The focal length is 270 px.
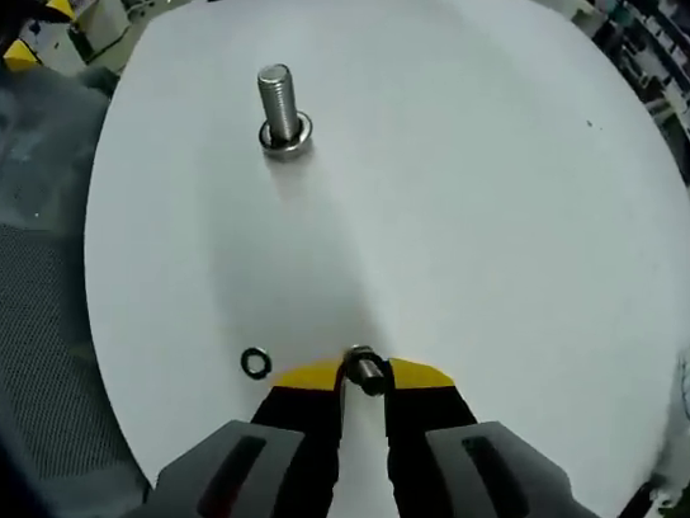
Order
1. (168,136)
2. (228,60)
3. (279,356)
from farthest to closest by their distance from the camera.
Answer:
(228,60) → (168,136) → (279,356)

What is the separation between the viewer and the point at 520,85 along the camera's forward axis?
21.6 centimetres

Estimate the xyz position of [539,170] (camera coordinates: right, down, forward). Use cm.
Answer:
(17.6, -7.7, 18.7)

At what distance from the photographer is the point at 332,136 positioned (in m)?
0.182

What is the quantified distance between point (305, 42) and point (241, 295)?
25.3 centimetres

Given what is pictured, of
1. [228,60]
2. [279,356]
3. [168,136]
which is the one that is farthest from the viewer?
[228,60]

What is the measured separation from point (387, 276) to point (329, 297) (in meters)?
0.037

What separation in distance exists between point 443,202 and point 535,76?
27.7 cm

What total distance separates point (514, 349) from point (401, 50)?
0.294 metres

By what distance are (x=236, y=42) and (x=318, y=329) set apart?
309mm

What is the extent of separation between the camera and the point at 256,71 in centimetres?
19.8

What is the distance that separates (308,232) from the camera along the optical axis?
0.541 ft

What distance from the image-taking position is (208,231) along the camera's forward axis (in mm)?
162

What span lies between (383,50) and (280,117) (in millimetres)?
164

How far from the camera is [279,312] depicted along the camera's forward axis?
6.03 inches

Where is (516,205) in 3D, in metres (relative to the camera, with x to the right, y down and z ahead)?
(0.134, -0.041, 0.177)

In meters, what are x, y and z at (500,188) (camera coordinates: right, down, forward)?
(0.121, -0.054, 0.179)

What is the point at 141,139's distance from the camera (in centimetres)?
17.9

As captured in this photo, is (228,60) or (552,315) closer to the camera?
(552,315)

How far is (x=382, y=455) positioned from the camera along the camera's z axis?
0.135m

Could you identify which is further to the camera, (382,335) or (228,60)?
(228,60)

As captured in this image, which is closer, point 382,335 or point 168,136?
point 382,335

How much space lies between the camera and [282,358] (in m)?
0.147
